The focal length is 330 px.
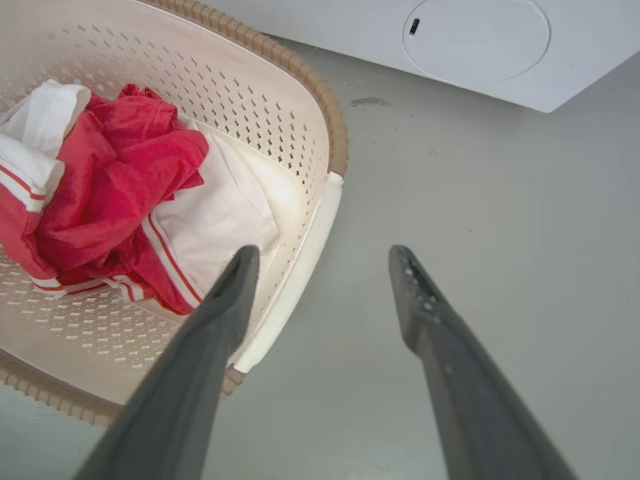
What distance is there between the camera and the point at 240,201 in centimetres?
34.9

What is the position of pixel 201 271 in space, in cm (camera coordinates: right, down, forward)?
(-12.0, 3.2, 33.1)

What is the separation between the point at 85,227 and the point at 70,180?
0.124 ft

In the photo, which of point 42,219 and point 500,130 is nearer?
point 42,219

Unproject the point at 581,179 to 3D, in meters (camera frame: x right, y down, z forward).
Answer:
(0.304, -0.070, 0.379)

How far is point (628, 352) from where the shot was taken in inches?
13.68

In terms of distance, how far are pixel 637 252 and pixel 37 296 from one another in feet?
1.969

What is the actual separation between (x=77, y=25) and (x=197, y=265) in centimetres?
23.1

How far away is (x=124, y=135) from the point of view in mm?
291

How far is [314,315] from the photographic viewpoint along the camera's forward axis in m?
0.341

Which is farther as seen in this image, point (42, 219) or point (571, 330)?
point (571, 330)

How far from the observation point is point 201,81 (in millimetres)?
284

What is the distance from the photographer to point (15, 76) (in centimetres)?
27.5

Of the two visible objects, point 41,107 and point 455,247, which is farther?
point 455,247

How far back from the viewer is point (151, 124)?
30.5cm

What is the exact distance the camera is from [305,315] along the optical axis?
34.0cm

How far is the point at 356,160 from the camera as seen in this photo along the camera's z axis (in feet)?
1.240

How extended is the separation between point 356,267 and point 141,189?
219 millimetres

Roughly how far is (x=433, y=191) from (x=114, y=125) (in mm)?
329

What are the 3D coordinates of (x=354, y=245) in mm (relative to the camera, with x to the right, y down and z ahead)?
(37, 5, 362)

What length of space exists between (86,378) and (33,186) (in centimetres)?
14.0
